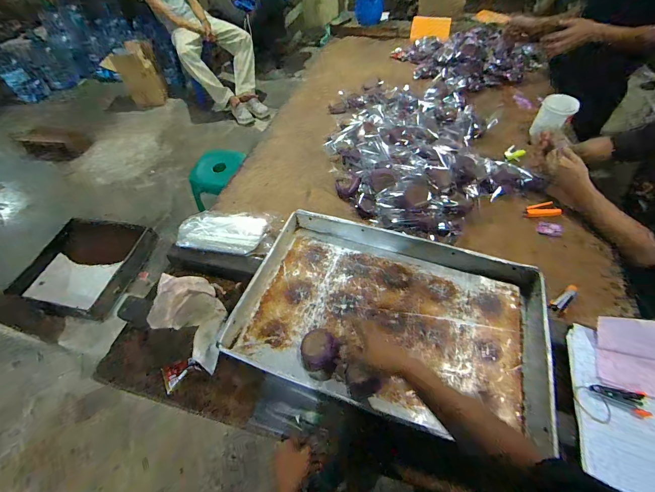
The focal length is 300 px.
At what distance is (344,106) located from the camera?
129.5cm

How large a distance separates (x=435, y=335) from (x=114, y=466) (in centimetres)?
134.5

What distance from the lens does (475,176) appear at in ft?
3.169

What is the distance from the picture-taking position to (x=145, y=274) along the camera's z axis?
5.264 ft

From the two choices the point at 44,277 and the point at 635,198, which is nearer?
the point at 635,198

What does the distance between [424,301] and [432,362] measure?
141mm

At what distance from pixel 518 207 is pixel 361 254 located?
535 millimetres

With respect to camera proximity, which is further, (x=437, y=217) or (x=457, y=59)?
(x=457, y=59)

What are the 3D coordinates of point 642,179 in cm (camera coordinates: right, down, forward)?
(108.6, -23.0, 104.9)

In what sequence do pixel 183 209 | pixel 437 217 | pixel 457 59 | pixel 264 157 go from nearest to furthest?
1. pixel 437 217
2. pixel 264 157
3. pixel 457 59
4. pixel 183 209

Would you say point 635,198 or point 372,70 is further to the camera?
point 372,70

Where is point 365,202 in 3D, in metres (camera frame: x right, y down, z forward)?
(0.117, -0.136, 0.948)

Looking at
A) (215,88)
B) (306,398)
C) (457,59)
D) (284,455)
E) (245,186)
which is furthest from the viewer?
(215,88)

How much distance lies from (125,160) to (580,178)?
8.206 feet

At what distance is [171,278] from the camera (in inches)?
29.74

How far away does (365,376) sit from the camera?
1.855ft

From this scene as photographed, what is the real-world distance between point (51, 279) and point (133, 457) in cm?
99.3

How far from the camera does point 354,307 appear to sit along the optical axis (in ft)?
2.336

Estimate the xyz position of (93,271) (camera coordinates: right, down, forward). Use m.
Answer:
(-1.227, 0.136, 1.596)

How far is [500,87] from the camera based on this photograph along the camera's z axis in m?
1.345

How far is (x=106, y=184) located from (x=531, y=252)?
2365 mm

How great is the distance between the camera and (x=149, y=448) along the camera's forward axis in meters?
1.226

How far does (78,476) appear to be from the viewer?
1148mm
